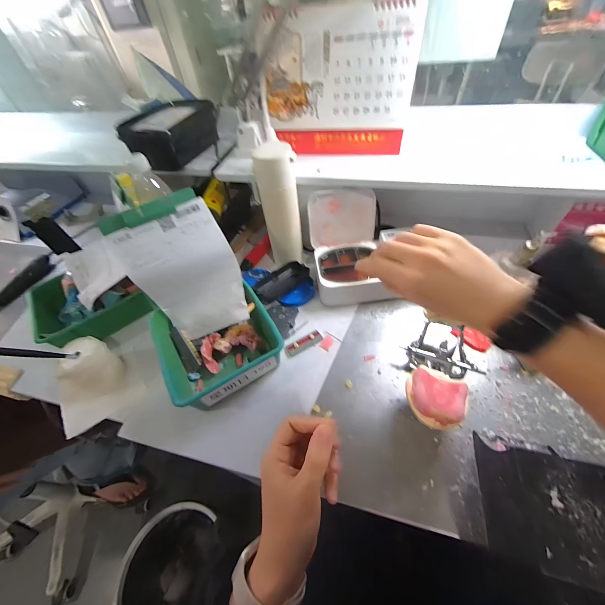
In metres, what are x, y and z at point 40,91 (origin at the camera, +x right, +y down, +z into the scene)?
(-1.000, -0.806, 1.016)

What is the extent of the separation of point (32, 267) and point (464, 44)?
38.59 inches

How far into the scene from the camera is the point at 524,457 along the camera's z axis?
0.250 metres

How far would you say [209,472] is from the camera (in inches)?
44.81

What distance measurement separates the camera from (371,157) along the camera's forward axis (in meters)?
0.493

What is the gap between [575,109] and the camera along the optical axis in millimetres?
446

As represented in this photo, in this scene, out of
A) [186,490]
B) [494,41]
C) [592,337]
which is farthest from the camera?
[186,490]

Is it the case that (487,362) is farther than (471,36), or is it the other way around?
(471,36)

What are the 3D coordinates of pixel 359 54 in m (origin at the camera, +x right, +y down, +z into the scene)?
(0.089, -0.386, 0.414)

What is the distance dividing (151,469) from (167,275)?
94.8cm

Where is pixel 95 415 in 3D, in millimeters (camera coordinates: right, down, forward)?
(-312, 170, 401)

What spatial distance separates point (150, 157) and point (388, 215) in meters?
0.524

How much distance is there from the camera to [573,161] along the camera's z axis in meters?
0.428

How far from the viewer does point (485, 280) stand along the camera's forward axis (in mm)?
239

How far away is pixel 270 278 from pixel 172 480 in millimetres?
1011

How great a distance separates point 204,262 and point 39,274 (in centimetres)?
48.9

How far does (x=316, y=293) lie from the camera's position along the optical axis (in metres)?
0.507

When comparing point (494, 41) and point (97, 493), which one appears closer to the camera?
point (494, 41)

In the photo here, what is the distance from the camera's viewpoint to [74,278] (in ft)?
1.600

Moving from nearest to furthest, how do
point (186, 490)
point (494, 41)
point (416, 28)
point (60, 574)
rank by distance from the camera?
point (416, 28), point (494, 41), point (60, 574), point (186, 490)

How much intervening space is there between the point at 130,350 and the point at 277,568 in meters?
0.399

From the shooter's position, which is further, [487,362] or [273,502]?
[487,362]

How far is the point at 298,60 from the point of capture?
1.434ft
